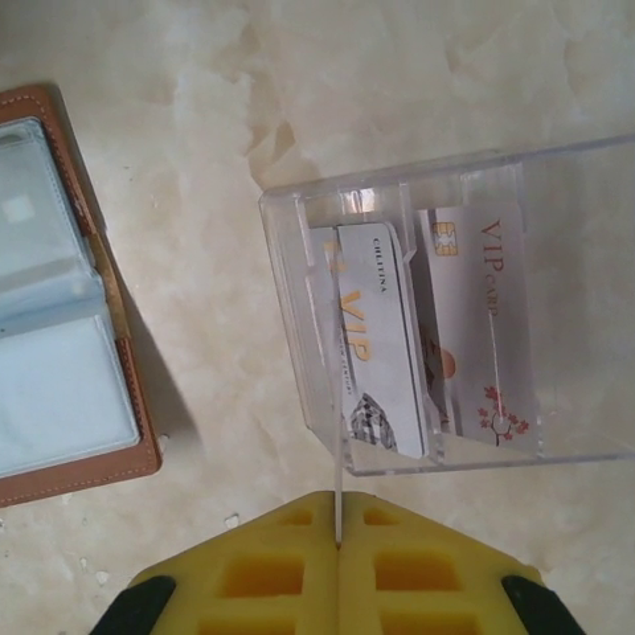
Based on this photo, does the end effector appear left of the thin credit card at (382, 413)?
yes
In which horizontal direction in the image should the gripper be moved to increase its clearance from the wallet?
right
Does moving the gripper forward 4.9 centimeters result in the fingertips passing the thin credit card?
no
